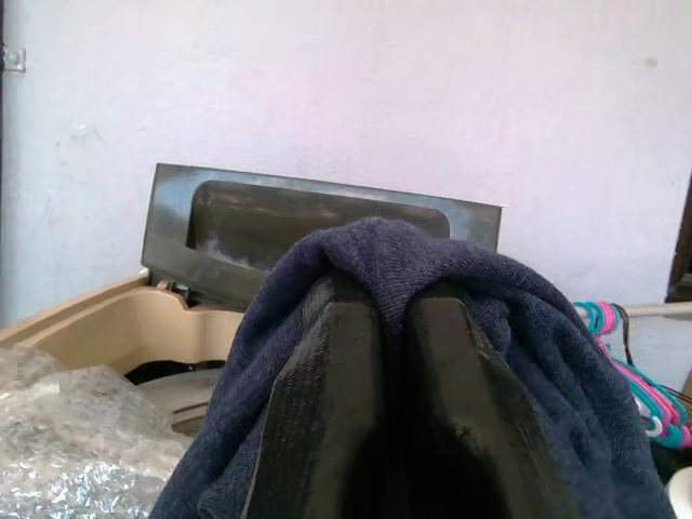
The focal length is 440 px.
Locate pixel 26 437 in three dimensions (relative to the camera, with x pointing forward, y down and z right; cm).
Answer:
(23.7, 10.0, -17.4)

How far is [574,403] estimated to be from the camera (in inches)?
4.09

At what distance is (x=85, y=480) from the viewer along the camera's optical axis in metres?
0.223

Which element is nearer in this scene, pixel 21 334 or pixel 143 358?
pixel 21 334

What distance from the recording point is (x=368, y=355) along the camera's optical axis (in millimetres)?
63

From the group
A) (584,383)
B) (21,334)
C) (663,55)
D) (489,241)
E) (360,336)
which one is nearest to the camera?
(360,336)

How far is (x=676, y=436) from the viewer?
1.502 ft

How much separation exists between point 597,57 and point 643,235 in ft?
0.850

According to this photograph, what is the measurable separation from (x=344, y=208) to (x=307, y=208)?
44 millimetres

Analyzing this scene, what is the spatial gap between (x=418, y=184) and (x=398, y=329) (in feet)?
1.987

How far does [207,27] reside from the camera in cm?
67.2

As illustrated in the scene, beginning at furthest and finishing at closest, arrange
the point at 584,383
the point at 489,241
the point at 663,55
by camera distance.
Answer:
the point at 663,55 > the point at 489,241 > the point at 584,383

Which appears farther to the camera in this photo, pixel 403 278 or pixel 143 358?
pixel 143 358

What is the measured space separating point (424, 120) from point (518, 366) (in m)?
0.591

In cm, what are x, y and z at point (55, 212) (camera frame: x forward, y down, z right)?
(75.3, -7.1, -50.1)

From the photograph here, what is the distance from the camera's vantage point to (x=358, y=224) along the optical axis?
97 millimetres

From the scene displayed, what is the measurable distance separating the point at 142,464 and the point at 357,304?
0.213 meters

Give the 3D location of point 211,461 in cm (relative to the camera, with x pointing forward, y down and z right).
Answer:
(8.9, 4.2, -2.8)

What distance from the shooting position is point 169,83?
69.1 centimetres

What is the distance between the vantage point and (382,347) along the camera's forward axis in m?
0.068

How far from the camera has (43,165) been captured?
0.745 meters

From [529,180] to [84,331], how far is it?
0.595 m
